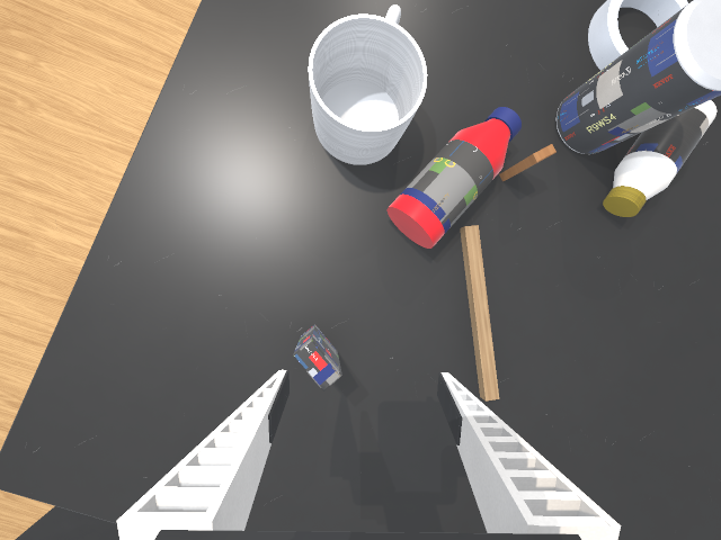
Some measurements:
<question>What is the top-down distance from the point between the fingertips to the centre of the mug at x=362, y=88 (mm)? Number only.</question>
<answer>200</answer>
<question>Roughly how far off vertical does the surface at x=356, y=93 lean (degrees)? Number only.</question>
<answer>90</answer>
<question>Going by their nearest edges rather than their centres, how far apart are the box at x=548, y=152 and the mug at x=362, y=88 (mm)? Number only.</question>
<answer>104</answer>
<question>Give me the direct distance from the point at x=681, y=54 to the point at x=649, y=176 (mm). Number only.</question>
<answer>113</answer>
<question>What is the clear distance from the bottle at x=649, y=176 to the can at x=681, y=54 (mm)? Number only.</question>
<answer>14</answer>
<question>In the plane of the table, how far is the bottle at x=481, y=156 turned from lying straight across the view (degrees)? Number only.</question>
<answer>48</answer>
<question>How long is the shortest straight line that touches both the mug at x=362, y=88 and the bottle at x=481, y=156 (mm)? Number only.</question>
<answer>33</answer>
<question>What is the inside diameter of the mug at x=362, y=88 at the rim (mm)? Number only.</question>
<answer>82</answer>
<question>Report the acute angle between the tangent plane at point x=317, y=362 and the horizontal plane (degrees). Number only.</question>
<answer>0</answer>
